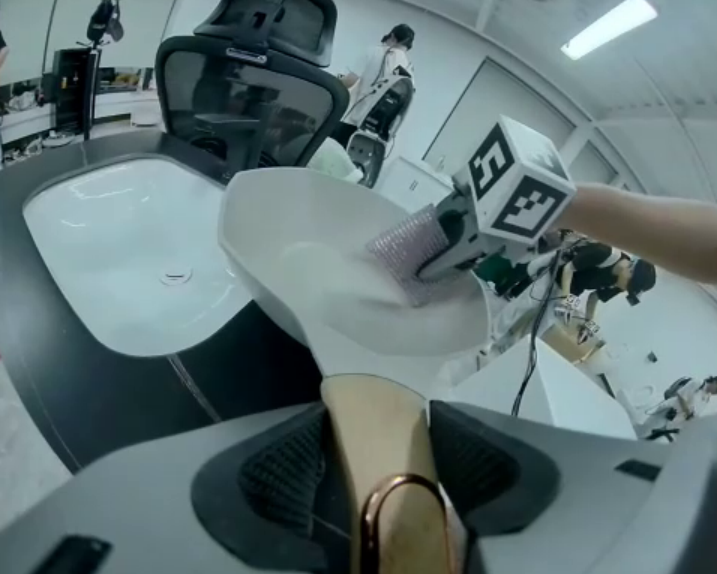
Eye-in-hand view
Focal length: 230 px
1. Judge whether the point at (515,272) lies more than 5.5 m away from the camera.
no
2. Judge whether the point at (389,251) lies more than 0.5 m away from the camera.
no
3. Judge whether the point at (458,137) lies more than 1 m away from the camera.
yes
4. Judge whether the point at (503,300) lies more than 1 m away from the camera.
yes
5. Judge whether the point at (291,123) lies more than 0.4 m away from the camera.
yes
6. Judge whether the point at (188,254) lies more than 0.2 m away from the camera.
yes
